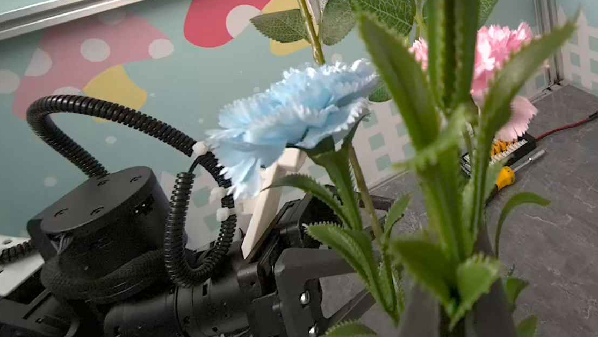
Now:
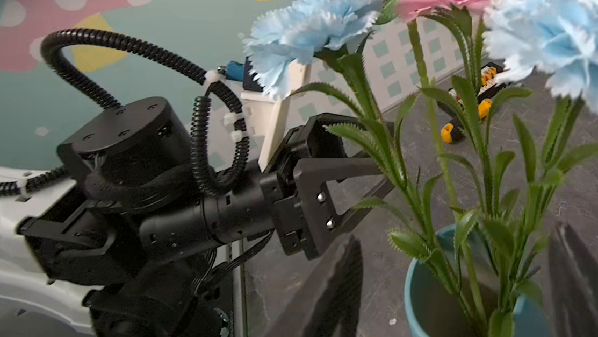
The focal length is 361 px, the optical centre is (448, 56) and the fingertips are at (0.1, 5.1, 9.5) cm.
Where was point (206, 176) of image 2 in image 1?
[179, 265]
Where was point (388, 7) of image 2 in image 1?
[382, 89]
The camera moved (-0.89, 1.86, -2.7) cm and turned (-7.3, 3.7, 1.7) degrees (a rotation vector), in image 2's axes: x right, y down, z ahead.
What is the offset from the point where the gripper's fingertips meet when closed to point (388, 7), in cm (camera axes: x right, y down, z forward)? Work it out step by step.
Match in image 1: (382, 89)
Lens distortion: small, but non-square pixels can throw off triangulation
Depth by eye ≈ 20.9 cm
Right of the camera ≈ -3.5 cm
Down from the camera ≈ -2.6 cm
From the fingertips = (right, down, depth) − fingertips = (-3.5, -2.6, 20.9) − (0.1, 5.1, 9.5) = (-3.6, -7.7, 11.4) cm
Between the fingers? no
